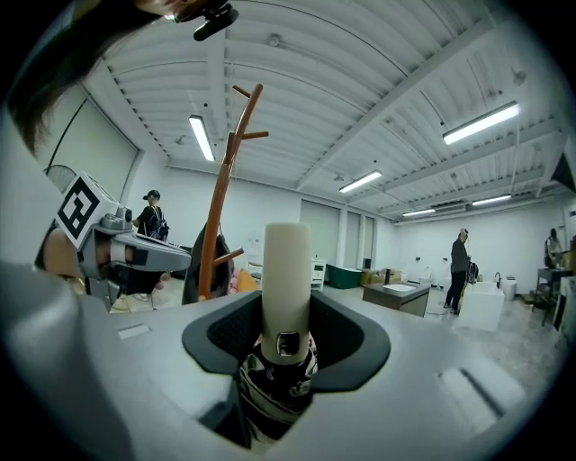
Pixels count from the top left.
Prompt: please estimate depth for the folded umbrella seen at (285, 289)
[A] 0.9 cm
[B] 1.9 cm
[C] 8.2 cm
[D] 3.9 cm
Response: C

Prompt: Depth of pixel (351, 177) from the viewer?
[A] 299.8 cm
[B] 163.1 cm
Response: A

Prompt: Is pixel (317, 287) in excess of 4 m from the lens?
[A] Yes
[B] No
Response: B

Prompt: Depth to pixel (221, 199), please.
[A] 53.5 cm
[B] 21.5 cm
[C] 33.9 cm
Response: C

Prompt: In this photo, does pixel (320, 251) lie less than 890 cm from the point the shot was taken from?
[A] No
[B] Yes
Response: B

